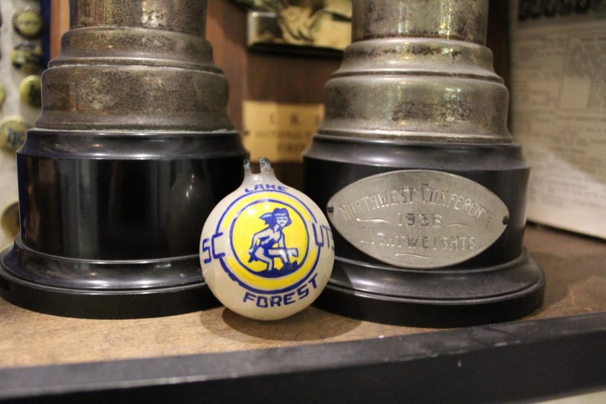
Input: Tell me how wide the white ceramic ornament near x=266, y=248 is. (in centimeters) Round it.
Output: 7 cm
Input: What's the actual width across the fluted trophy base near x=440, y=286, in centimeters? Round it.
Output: 15 cm
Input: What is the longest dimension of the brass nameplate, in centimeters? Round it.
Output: 9 cm
